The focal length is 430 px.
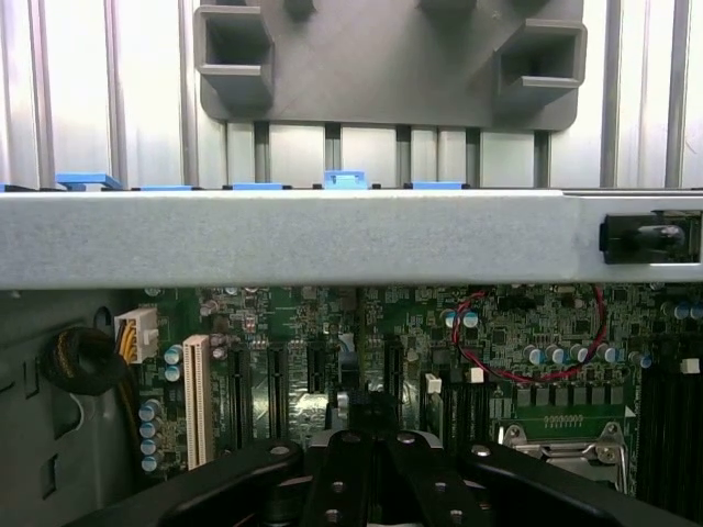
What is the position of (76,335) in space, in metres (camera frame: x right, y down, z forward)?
(-0.112, 0.027, 0.175)

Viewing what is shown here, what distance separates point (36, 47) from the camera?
0.232 m

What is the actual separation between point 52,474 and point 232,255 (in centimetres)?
16.3

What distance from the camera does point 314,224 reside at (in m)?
0.076

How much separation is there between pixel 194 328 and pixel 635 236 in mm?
204

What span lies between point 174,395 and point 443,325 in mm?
148

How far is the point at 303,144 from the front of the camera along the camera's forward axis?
0.243m

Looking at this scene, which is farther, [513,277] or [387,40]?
[387,40]

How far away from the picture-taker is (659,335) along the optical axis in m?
0.237

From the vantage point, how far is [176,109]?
9.38 inches

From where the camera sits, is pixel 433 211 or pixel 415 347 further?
pixel 415 347

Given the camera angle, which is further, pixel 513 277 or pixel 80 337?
pixel 80 337

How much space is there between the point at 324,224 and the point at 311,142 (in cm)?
18.0

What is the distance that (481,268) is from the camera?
0.254 ft

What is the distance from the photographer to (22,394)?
0.156 metres

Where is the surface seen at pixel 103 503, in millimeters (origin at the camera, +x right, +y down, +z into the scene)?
(-119, 114, 207)

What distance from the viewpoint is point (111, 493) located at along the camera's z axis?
21.2 centimetres

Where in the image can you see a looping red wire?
(523, 379)
